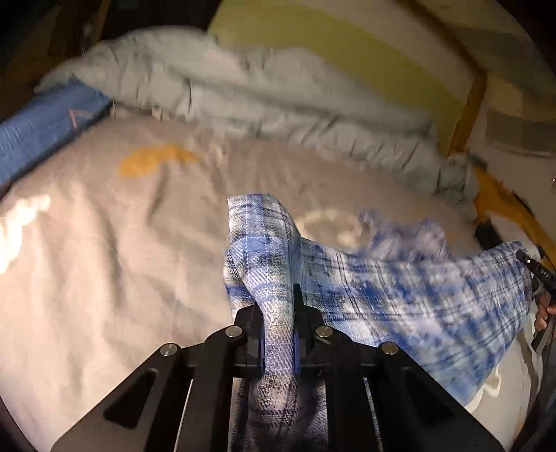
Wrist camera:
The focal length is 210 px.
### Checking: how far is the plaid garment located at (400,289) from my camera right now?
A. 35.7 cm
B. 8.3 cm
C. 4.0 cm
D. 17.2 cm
D

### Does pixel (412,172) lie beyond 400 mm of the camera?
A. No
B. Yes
B

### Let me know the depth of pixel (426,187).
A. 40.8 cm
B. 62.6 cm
B

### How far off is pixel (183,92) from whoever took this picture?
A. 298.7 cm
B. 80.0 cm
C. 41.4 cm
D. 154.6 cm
C

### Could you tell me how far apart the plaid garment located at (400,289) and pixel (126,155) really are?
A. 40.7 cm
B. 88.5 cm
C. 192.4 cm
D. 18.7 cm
A

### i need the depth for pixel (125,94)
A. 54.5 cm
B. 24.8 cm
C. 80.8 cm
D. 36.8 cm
D

